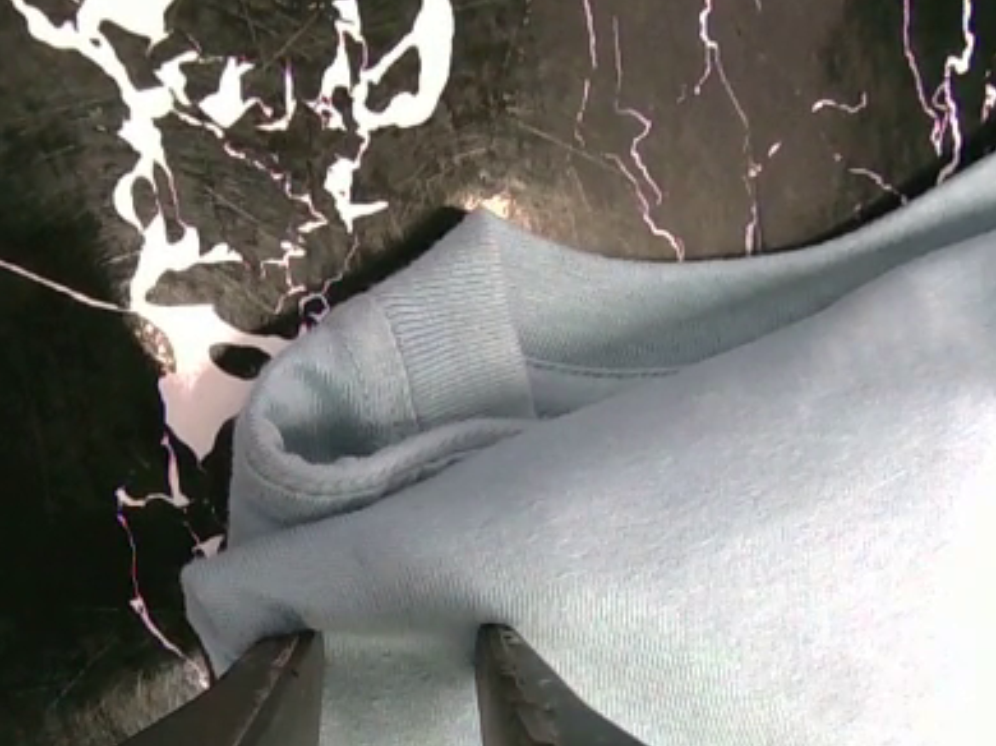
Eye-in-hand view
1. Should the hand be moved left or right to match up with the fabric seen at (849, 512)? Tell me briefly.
My answer: right.
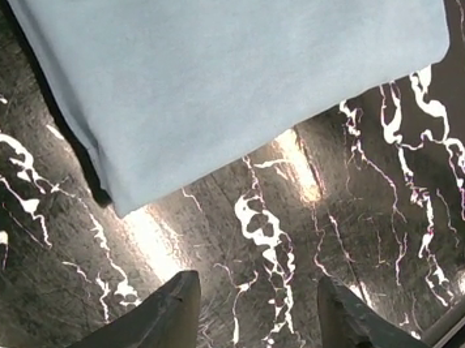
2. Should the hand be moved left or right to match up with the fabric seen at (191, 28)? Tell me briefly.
My answer: left.
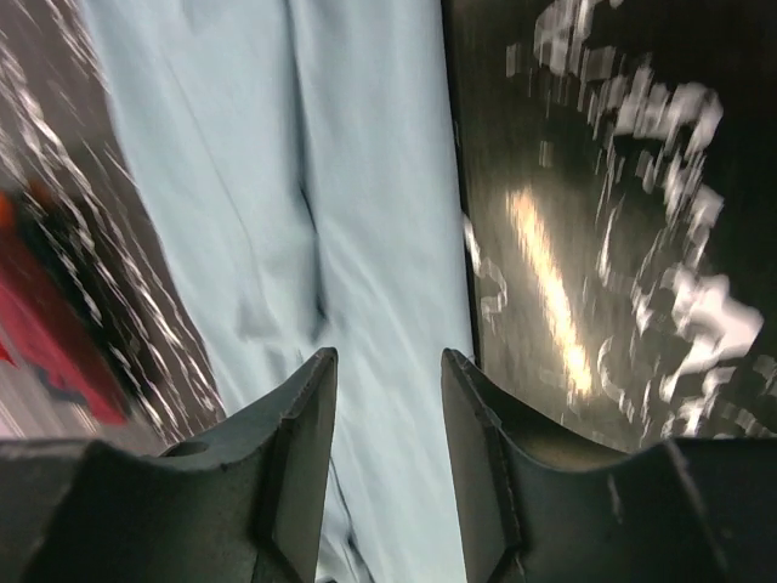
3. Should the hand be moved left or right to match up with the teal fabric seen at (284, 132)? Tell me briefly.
My answer: left.
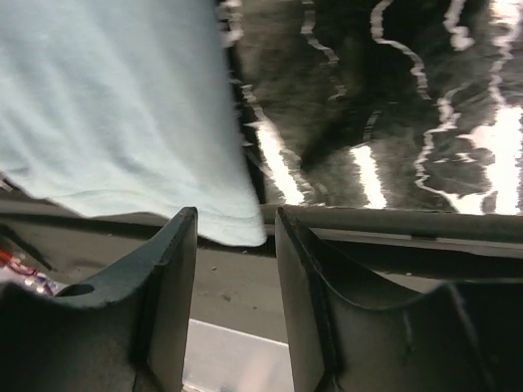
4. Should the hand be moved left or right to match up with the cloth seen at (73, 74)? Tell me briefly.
My answer: left.
